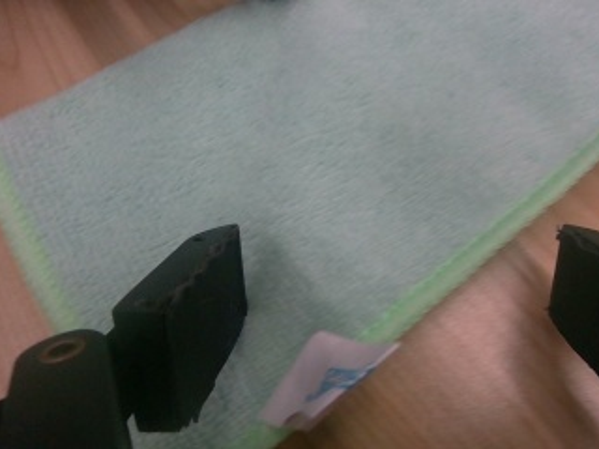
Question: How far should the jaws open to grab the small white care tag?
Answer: 14 mm

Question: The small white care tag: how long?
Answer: 28 mm

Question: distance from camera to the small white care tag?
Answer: 97 mm

